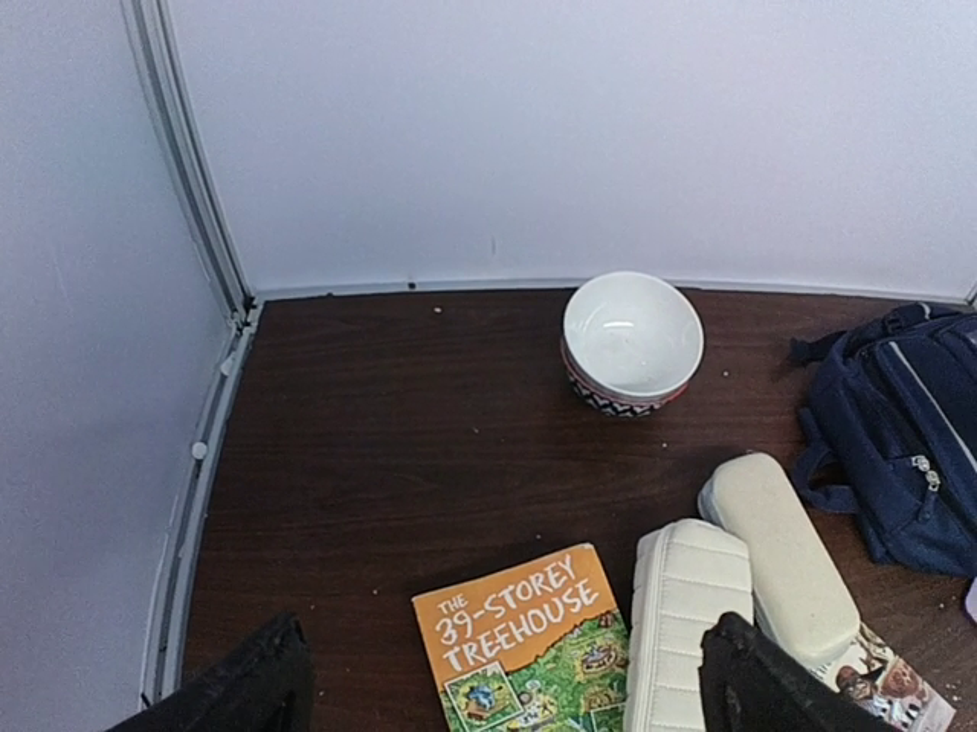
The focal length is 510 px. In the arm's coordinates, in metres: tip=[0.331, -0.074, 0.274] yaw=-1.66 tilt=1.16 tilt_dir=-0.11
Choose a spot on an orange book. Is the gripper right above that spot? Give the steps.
Orange book: at (527, 641)
Where the gripper would land: (486, 727)
Error right in the image ≈ 0.025 m
Error up in the image ≈ 0.057 m
Image right, in the arm's axes = (cos(yaw), sin(yaw)) = (cos(-1.66), sin(-1.66)) = (-0.089, -0.996)
Image up, in the arm's axes = (-sin(yaw), cos(yaw)) = (0.996, -0.089)
Move = error right × image right + error up × image up = 0.025 × (-0.089, -0.996) + 0.057 × (0.996, -0.089) = (0.055, -0.030) m
New position = tip + move = (0.331, -0.074) + (0.055, -0.030) = (0.386, -0.104) m
Length of the move = √(0.055² + (-0.030)²) = 0.063 m
Lined up (within 0.02 m)? 0.063 ≥ 0.02, so no
